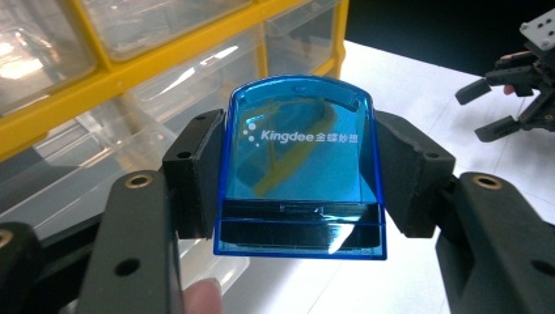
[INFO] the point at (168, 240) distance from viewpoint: 0.060 meters
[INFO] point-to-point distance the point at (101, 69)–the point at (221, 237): 0.120 meters
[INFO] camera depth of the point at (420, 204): 0.085 meters
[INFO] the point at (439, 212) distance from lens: 0.082 meters
